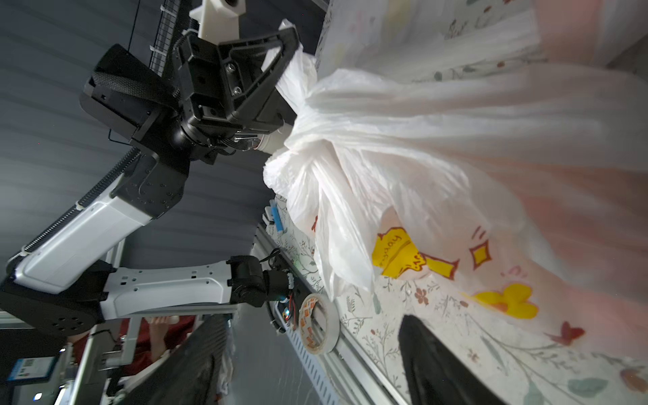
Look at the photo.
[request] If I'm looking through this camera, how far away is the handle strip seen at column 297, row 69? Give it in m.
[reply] 0.176 m
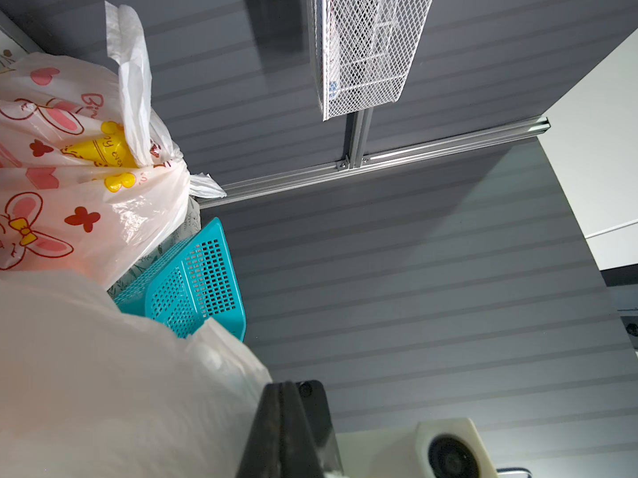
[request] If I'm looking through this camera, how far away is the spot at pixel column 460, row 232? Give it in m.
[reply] 0.807 m
